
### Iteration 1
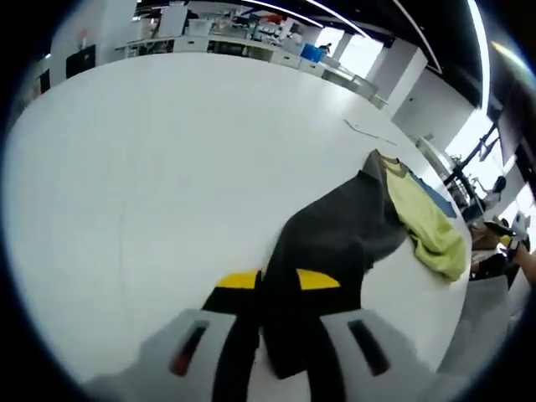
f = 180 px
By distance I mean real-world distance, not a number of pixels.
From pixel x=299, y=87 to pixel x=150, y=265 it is sixty centimetres.

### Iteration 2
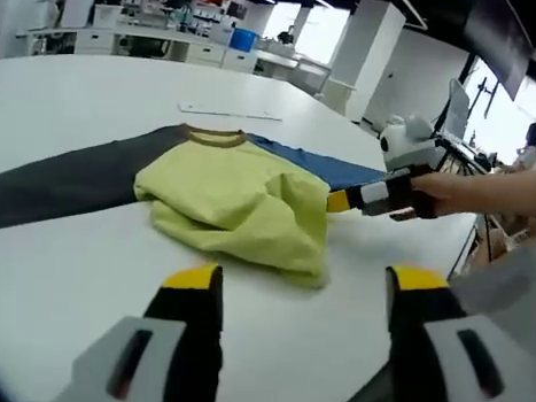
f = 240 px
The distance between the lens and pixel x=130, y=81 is fifty-six centimetres.
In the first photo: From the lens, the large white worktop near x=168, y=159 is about sixteen centimetres away.

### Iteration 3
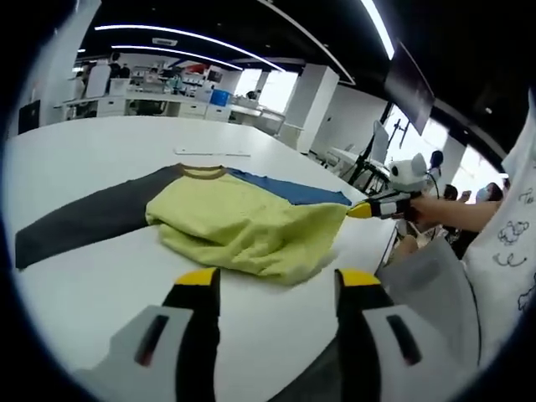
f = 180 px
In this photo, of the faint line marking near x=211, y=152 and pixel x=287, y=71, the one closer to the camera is the faint line marking near x=211, y=152.
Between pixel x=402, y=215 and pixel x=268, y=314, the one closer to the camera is pixel x=268, y=314.
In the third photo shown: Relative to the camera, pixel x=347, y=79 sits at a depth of four hundred four centimetres.

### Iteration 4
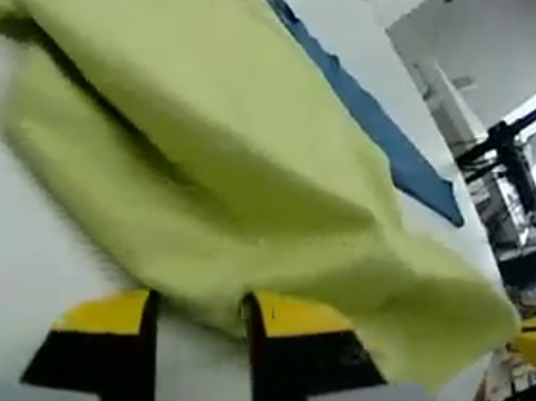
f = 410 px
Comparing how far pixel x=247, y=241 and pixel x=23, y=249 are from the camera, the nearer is pixel x=23, y=249.
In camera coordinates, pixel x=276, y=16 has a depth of thirty-three centimetres.
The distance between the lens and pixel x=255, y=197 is fourteen centimetres.
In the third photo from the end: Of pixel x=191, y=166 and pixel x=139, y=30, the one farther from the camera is pixel x=139, y=30.
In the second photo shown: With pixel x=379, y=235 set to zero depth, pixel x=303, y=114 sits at forty-four centimetres.
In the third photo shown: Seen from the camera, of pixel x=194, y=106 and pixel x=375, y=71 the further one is pixel x=375, y=71.
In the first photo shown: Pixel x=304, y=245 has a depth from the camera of fourteen centimetres.
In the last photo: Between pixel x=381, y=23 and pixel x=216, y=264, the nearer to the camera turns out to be pixel x=216, y=264.
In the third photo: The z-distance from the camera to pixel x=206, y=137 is seventy centimetres.
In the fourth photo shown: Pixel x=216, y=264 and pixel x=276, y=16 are twenty-seven centimetres apart.
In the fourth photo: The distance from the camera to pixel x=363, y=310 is seventeen centimetres.
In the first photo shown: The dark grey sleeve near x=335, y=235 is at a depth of sixteen centimetres.
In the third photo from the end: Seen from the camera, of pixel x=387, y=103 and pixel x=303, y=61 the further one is pixel x=387, y=103.
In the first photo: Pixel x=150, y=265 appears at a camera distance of ten centimetres.
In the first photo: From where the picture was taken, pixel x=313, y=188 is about twenty-one centimetres away.
